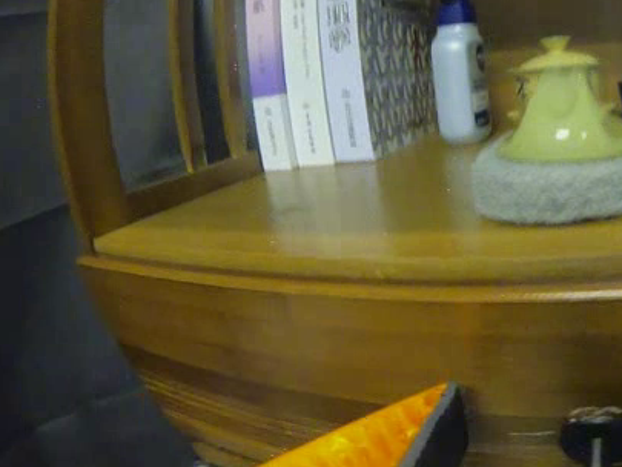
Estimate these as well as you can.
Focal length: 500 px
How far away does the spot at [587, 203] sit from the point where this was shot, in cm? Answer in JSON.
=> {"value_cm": 14.7}
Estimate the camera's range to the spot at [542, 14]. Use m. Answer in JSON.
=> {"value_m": 0.399}
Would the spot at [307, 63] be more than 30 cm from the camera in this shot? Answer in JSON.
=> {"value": true}
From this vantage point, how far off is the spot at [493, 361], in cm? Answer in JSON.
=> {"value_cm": 13.8}
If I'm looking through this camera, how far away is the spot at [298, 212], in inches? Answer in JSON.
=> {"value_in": 9.6}
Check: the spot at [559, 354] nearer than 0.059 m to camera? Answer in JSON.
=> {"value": false}
